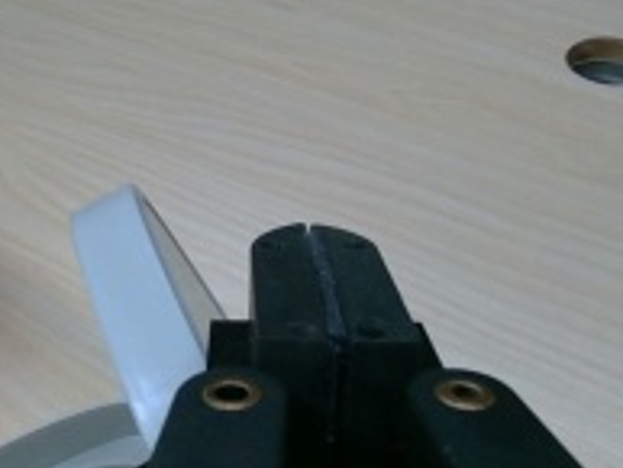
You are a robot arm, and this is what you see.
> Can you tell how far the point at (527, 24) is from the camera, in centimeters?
46.2 cm
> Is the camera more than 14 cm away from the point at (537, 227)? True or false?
true
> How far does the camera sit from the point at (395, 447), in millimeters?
81 mm
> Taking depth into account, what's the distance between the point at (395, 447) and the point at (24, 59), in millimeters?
477 mm
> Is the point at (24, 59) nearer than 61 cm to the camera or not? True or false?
true
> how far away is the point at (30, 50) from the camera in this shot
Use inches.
19.2 in
